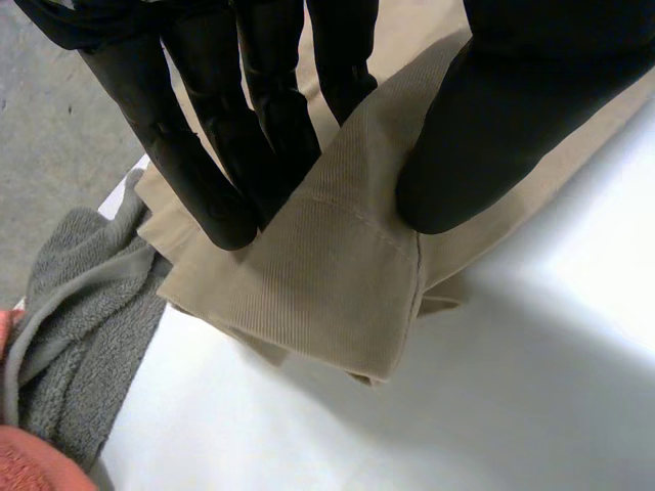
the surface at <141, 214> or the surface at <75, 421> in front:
surface at <75, 421>
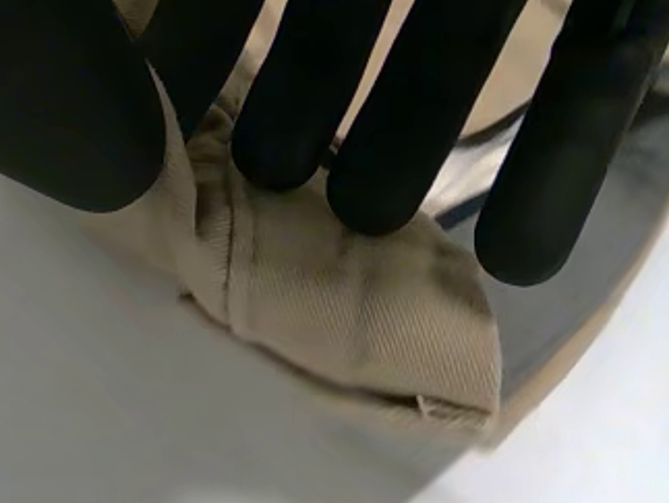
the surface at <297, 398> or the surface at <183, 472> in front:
surface at <183, 472>
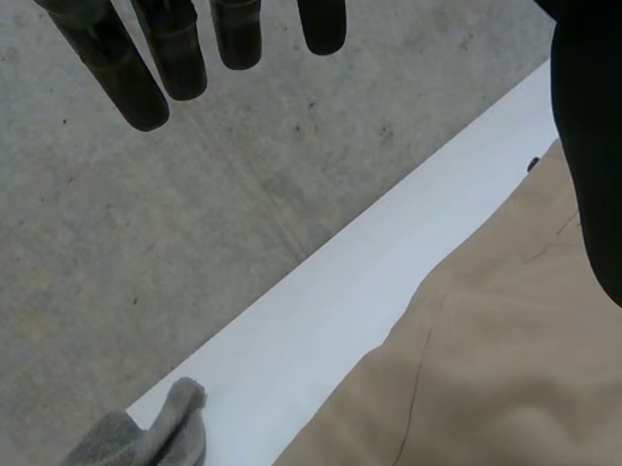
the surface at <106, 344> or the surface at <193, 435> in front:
surface at <193, 435>
